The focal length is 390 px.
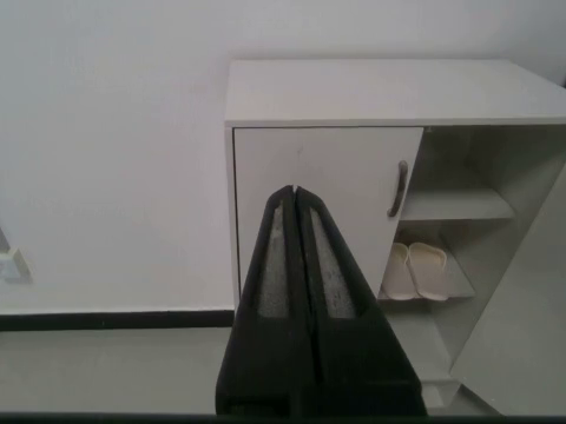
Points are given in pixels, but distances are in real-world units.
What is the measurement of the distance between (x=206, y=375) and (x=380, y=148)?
769 mm

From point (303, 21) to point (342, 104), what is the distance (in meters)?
0.242

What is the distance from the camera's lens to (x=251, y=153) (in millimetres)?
469

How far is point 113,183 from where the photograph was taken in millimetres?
790

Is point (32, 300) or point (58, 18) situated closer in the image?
point (58, 18)

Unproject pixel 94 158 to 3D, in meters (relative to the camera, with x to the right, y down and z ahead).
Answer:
(-0.375, -0.107, 0.754)

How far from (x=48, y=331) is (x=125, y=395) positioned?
0.308 meters

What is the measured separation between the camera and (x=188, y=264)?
3.108 ft

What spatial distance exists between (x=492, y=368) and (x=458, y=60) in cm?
59.4

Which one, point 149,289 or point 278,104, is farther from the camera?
point 149,289

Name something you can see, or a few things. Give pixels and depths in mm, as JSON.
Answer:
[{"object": "cabinet", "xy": [405, 95], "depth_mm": 529}, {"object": "pale slippers", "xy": [428, 270], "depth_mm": 826}]

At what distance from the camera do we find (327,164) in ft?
1.618

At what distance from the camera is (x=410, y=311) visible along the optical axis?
100.6 centimetres

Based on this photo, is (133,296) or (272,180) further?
(133,296)

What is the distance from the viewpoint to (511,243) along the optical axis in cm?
68.1

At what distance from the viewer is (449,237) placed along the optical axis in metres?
0.907

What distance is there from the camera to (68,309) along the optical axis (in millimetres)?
1006

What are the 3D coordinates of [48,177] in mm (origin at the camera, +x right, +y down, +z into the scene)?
(-480, -72, 769)
